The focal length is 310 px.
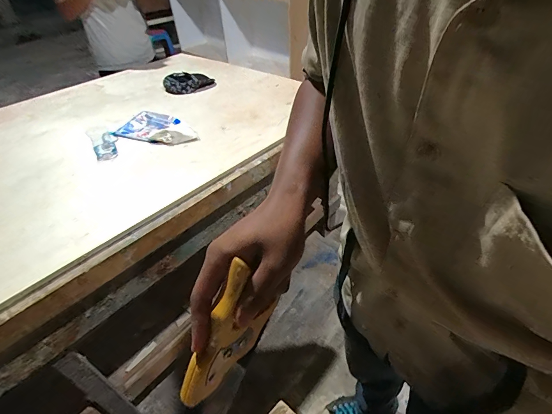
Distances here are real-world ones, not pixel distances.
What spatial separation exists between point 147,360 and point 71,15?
4.559 feet

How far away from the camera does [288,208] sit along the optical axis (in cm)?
28.4

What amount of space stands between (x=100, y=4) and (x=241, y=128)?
40.11 inches

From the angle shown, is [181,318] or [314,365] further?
[181,318]

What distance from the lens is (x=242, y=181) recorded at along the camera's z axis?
903 millimetres

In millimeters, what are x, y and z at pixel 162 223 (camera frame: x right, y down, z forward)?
(-277, 40, 750)

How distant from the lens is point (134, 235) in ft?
2.33

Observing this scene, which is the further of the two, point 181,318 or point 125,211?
point 181,318

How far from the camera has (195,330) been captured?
25.9cm

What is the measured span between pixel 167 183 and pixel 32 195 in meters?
0.34

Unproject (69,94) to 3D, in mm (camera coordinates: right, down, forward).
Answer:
(-918, -502, 1365)

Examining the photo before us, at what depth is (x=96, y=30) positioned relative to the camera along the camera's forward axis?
1446 millimetres

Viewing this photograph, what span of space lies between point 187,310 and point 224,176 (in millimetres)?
768

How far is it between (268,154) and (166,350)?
0.73m

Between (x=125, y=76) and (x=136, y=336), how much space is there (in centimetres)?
125.0

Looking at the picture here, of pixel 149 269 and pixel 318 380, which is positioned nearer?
pixel 149 269

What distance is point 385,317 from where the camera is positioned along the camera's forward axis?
16.62 inches

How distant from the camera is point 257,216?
287 millimetres

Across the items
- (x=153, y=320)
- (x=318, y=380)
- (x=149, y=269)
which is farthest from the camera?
(x=153, y=320)

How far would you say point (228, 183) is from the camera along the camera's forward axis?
34.01 inches

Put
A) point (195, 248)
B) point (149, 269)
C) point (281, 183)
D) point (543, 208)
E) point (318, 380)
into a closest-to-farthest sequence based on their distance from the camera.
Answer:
point (543, 208), point (281, 183), point (149, 269), point (195, 248), point (318, 380)

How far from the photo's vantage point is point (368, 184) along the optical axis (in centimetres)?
28.6

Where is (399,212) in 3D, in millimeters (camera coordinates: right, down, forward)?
(100, 5, 249)
